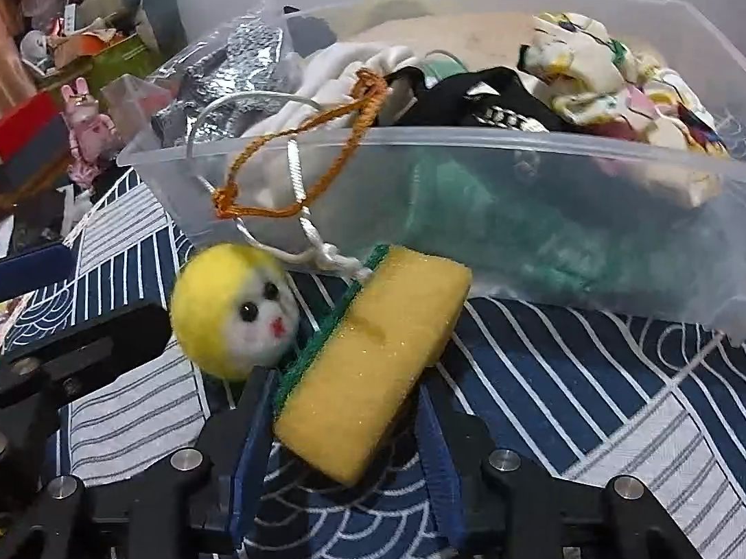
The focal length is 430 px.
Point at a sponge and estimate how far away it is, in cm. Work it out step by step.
Location: (339, 400)
Endpoints: (302, 458), (433, 256)
Size in the image = sqrt((433 - 302)**2 + (458 - 256)**2) = 241 px
Real size ~ 6.5 cm
Depth = focal length * real size / size in the image = 430 * 6.5 / 241 = 11.6 cm
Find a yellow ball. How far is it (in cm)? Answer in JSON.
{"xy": [232, 304], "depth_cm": 13.1}
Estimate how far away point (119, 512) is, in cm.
6.5
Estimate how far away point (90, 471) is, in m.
0.141
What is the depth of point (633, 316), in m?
0.125
